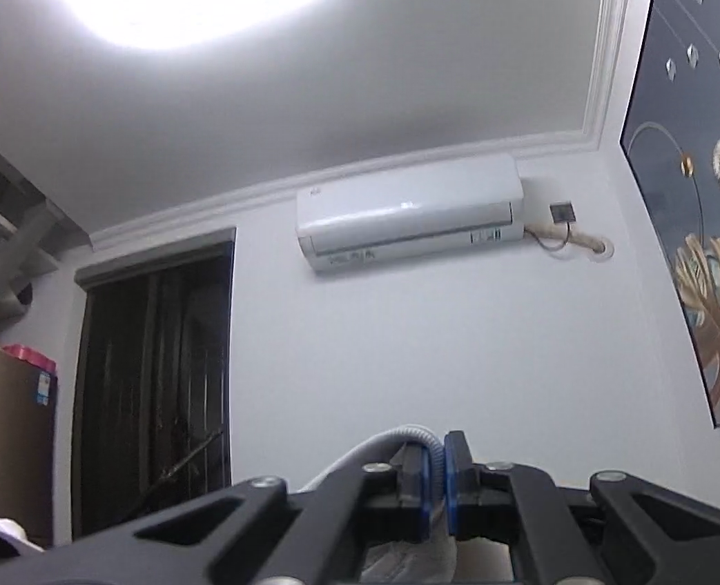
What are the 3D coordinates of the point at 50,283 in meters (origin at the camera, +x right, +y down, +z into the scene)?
(-1.704, -0.074, 2.439)

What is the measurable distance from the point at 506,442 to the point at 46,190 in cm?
219.4

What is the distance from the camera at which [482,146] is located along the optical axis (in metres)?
1.993

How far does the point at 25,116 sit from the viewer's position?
5.206ft

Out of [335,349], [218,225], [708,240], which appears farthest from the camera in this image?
[218,225]

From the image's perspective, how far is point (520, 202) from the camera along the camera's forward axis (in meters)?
1.683

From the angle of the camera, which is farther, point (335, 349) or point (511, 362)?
point (335, 349)

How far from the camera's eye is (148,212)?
228.1 centimetres

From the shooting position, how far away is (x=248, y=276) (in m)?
2.083

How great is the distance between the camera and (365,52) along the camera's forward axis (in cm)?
157.5

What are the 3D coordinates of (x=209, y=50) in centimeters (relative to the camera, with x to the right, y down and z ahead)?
(-51.3, -79.0, 150.3)

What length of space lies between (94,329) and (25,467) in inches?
31.32

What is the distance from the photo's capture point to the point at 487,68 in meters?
1.636

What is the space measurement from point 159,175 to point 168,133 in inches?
10.99

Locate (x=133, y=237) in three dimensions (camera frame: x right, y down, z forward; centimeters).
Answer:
(-112.7, -27.9, 235.9)

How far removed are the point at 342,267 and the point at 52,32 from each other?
54.87 inches

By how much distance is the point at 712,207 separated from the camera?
98.9 centimetres

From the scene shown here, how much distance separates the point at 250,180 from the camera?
2.158m

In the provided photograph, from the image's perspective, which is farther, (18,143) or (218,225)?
(218,225)

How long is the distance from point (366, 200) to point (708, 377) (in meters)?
1.259

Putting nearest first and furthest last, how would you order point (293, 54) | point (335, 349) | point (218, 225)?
1. point (293, 54)
2. point (335, 349)
3. point (218, 225)

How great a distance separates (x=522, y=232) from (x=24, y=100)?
1.955 meters
